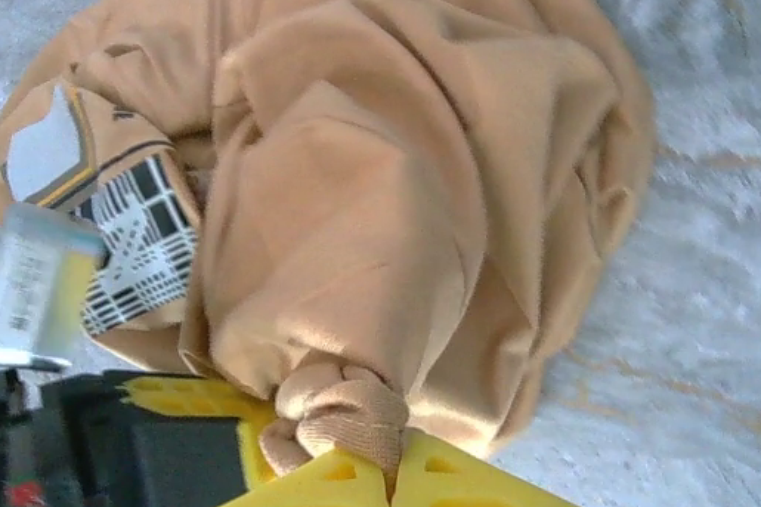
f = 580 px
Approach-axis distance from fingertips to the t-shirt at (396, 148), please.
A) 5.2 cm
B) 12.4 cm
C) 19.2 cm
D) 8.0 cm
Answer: D
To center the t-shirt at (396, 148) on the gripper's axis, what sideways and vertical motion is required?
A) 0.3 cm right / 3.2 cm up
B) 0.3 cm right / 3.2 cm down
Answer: A
